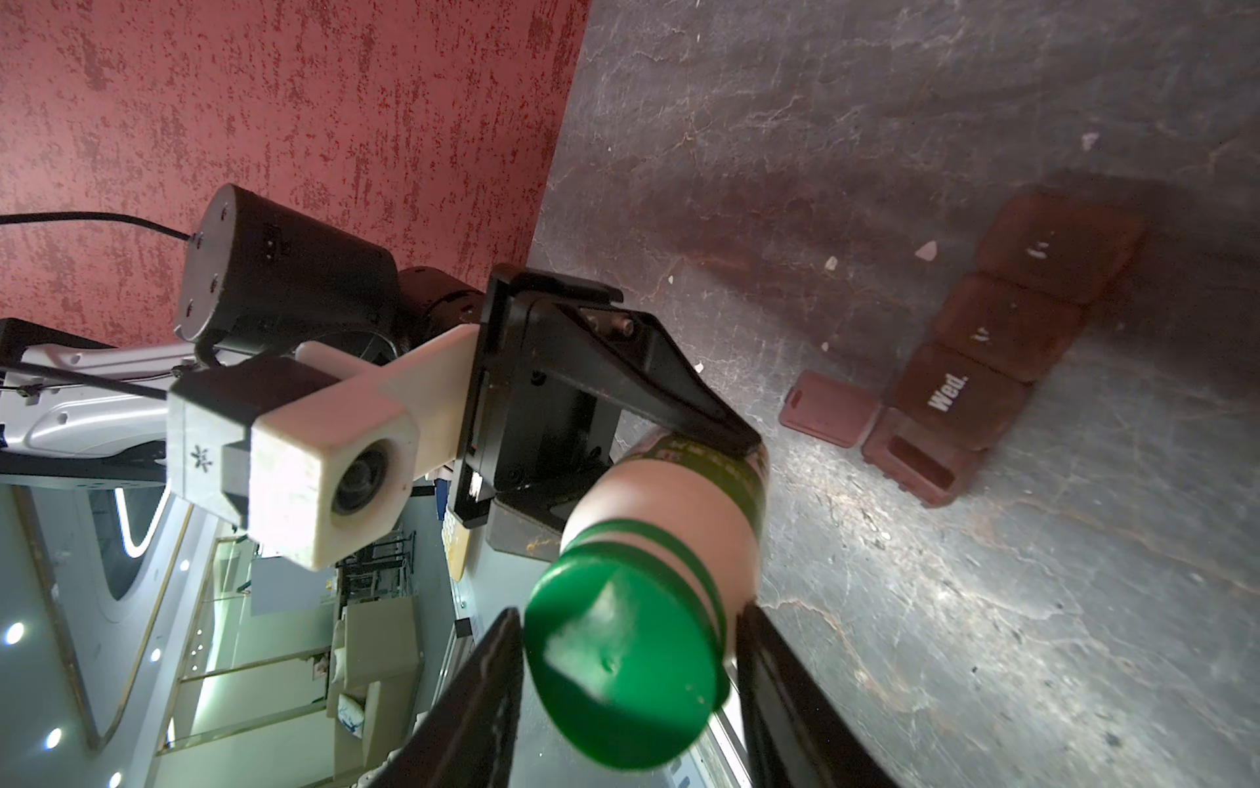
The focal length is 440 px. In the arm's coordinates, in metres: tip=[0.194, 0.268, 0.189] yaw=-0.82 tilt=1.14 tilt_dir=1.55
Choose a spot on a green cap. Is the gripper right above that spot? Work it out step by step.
Green cap: pixel (614, 658)
Where the gripper would land: (618, 636)
Gap right in the picture ≈ 0.009 m
Gap up in the picture ≈ 0.000 m
Picture right, in the arm's axes = (cos(yaw), sin(yaw)) = (cos(-0.82), sin(-0.82)) = (0.682, -0.731)
Picture up, in the arm's axes = (-sin(yaw), cos(yaw)) = (0.731, 0.682)
Move = gap right * picture right + gap up * picture up = 0.009 * (0.682, -0.731) + 0.000 * (0.731, 0.682) = (0.006, -0.007) m
Goal = tip + move = (0.194, 0.268) + (0.006, -0.007) = (0.200, 0.261) m
Length of the move = sqrt(0.006^2 + (-0.007)^2) = 0.009 m
Lined up (within 0.02 m)? 0.009 < 0.02, so yes
